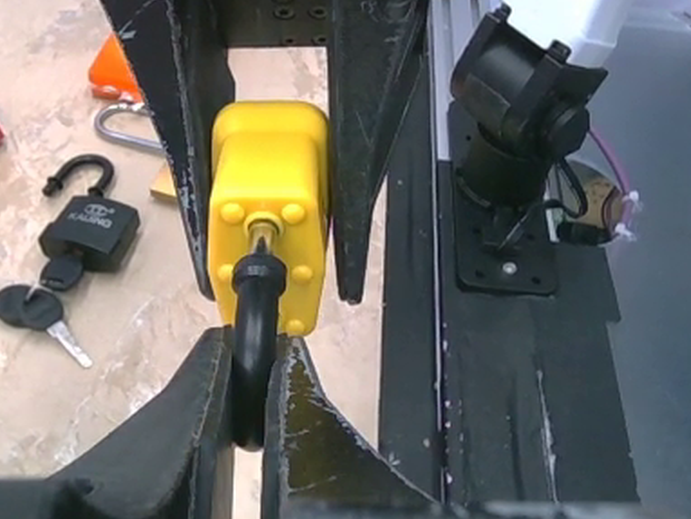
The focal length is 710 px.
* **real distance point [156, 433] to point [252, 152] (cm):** 8
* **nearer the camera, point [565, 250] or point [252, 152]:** point [252, 152]
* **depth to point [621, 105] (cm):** 65
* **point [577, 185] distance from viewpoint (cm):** 54
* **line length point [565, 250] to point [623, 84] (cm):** 23
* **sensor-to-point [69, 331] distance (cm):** 45
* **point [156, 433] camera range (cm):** 9
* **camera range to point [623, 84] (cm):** 66
